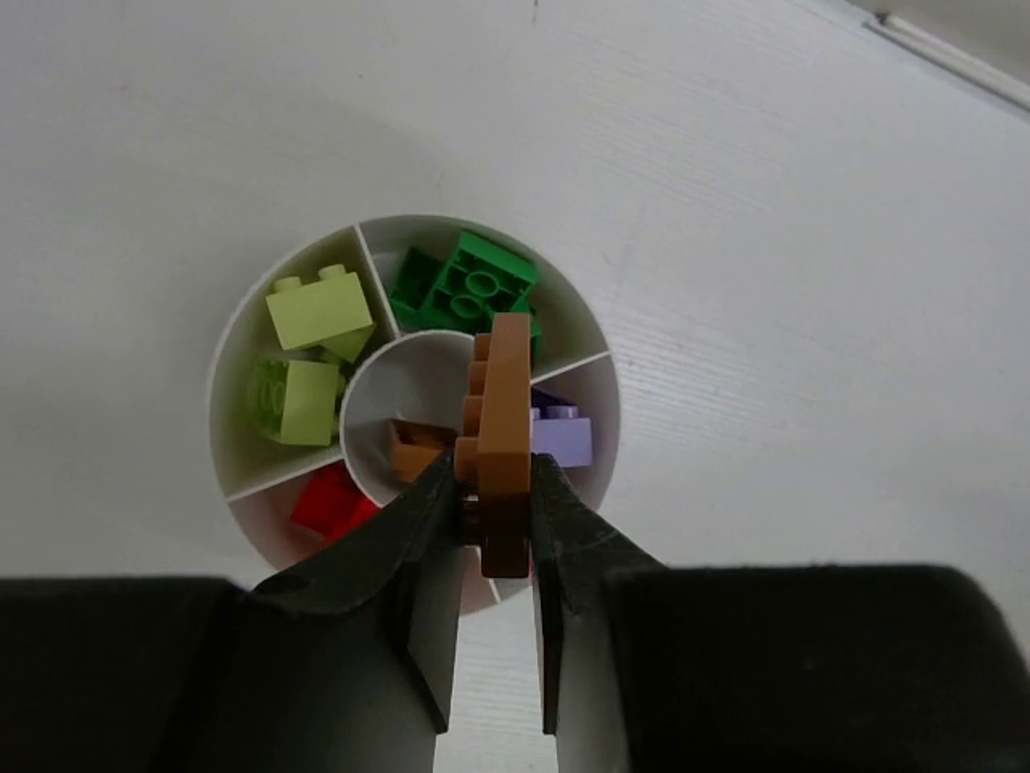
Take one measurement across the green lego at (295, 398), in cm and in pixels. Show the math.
True size ≈ 3.0 cm
Endpoints: (291, 442), (299, 361)
Size in the image = √((299 - 291)² + (442 - 361)²) = 81 px
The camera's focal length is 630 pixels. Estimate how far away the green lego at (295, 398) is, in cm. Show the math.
Depth = focal length × true size / size in the image = 630 × 3.0 / 81 = 23.3 cm
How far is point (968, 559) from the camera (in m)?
0.413
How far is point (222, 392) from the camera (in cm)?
21.8
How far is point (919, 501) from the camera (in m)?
0.400
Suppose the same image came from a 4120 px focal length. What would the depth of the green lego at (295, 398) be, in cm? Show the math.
Depth = focal length × true size / size in the image = 4120 × 3.0 / 81 = 152.6 cm
